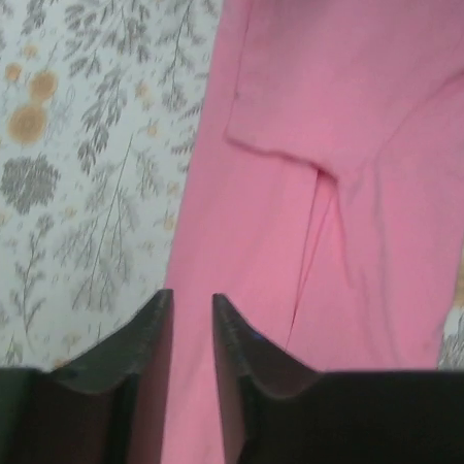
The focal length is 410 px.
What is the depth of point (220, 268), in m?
0.347
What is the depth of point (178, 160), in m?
0.365
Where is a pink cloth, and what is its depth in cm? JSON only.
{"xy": [343, 128], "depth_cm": 34.2}
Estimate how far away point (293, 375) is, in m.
0.074
